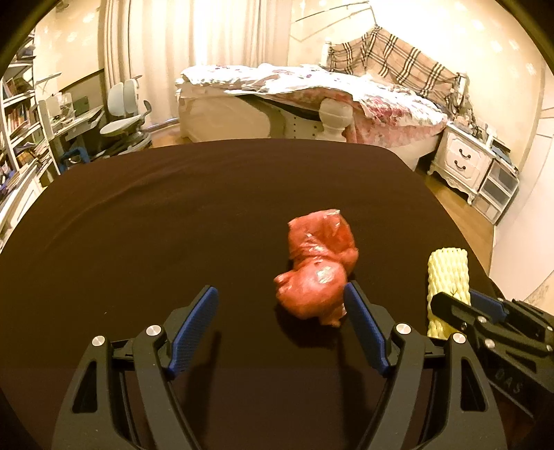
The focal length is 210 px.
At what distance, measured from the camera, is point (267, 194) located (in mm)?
225

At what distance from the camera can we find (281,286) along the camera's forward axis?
12.8 cm

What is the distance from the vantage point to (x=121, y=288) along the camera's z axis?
0.445 feet

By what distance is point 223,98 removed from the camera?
937 millimetres

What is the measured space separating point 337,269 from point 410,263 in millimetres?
94

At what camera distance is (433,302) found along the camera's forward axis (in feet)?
0.39

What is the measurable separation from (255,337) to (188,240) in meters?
0.10

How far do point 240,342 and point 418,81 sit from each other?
8.114ft

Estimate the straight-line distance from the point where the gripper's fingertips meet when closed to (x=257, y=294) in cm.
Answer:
2.2

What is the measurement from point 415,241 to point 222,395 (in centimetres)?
21.2

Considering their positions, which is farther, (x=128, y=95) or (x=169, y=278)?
(x=128, y=95)

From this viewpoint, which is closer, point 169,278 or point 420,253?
point 169,278

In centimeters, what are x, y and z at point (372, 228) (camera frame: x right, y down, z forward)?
(9.2, -0.4, 19.3)

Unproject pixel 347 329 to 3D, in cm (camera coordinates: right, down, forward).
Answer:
(4.6, 6.5, 12.7)

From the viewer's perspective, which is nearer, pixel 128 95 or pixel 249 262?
pixel 249 262

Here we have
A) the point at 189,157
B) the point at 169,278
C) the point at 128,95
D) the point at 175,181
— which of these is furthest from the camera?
the point at 128,95

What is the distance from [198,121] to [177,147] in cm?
140.2

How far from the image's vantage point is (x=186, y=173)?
253 mm

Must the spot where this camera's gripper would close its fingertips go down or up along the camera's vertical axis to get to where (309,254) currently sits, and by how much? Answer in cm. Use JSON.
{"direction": "up", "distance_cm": 2.1}

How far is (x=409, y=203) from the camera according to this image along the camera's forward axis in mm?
226

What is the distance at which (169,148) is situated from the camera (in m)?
0.31

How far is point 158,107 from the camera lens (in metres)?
1.92

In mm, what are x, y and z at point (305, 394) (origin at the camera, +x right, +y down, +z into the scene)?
(16, 95, 98)

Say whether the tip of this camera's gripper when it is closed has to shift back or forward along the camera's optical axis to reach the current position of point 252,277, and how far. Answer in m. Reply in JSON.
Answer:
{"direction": "forward", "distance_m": 0.025}

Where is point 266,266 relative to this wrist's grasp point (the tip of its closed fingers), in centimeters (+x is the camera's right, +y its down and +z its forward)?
(-0.9, -0.9, 3.2)

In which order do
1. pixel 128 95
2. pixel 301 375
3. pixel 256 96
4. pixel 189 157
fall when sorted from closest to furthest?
pixel 301 375
pixel 189 157
pixel 256 96
pixel 128 95

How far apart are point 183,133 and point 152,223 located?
2.09 m
